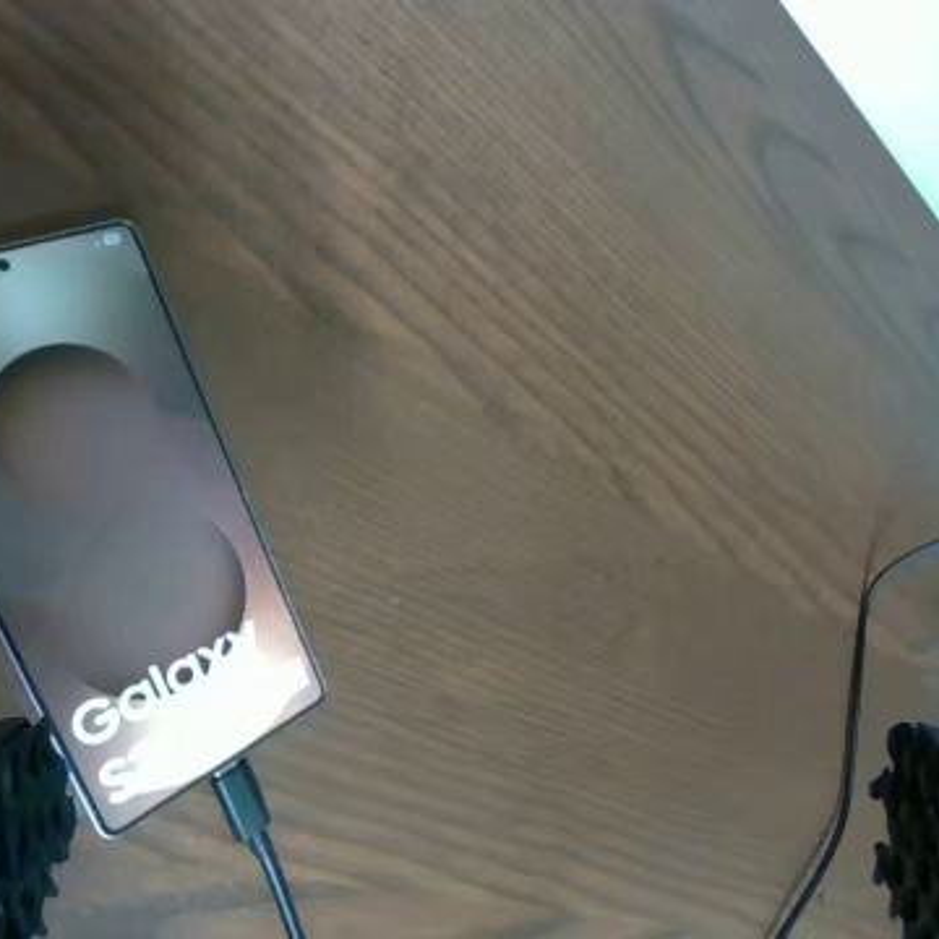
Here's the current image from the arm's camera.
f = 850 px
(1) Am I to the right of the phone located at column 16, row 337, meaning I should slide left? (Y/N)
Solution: Y.
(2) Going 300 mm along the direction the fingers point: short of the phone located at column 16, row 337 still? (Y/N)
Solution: N.
